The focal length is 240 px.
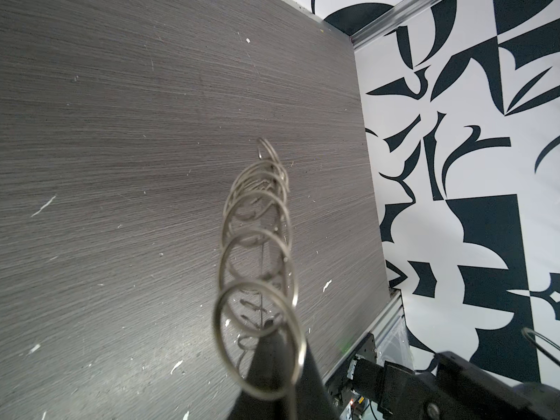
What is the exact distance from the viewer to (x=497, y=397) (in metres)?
0.132

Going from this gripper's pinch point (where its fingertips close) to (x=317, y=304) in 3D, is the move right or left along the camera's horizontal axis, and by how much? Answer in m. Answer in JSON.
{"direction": "right", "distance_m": 0.077}

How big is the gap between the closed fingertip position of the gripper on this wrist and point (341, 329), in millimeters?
490

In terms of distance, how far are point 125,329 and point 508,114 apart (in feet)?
2.569

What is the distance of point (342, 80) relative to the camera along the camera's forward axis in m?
0.604

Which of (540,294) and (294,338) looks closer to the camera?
(294,338)

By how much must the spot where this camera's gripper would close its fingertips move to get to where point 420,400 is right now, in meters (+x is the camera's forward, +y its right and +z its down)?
(0.048, 0.084, 0.059)

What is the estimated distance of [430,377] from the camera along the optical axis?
153 millimetres

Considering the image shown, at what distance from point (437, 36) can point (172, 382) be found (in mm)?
846

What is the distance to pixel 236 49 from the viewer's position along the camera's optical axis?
1.229ft

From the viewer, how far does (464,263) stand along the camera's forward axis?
61.3 cm

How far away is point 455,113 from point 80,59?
730mm

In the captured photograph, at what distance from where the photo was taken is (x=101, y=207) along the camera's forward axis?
0.247 metres

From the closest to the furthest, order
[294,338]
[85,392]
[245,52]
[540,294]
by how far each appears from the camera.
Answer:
[294,338] < [85,392] < [245,52] < [540,294]

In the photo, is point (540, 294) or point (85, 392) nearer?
point (85, 392)

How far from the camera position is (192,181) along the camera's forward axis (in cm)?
31.5

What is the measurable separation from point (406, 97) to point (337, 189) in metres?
0.342

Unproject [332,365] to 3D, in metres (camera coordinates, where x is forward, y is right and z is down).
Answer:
(0.494, 0.109, 0.298)

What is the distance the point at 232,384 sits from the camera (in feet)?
1.115

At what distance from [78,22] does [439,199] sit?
0.764m

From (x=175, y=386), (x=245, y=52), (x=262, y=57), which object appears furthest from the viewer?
(x=262, y=57)

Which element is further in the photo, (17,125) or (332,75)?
(332,75)

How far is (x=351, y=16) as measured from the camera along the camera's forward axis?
60.3 cm

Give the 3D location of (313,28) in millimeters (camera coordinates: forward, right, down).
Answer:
(531, 79, -397)

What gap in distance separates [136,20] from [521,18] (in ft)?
2.368

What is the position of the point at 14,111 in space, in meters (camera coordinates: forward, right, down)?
(0.207, -0.236, -0.082)

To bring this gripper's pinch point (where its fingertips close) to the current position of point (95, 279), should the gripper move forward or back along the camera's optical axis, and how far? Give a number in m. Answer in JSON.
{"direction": "forward", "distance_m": 0.145}
